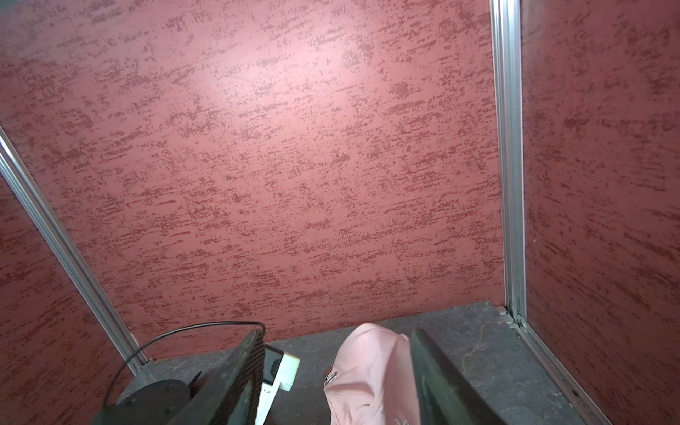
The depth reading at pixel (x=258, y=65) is 0.507 m.
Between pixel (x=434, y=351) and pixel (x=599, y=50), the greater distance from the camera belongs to pixel (x=599, y=50).
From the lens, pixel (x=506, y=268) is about 0.620 m away.
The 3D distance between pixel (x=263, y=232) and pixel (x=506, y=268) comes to 0.644 m.
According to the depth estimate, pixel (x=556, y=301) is 0.501 m from the camera.
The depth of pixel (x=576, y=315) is 0.453 m.
